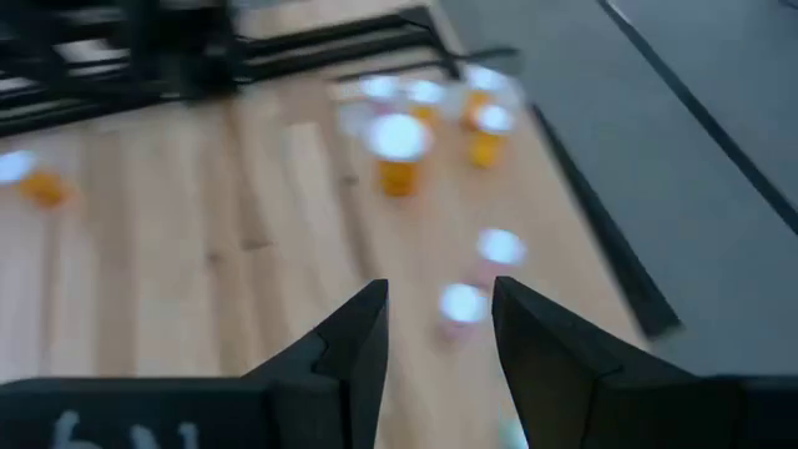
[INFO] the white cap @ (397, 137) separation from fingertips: 9 in
